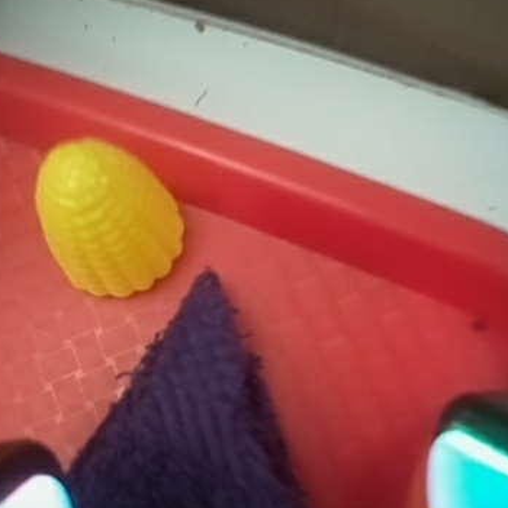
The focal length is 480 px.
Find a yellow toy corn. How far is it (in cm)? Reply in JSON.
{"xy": [108, 219], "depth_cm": 9.4}
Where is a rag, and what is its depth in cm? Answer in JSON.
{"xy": [196, 495], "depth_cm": 10.0}
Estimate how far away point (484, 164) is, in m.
0.135
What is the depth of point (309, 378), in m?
0.119
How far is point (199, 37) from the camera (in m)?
0.145
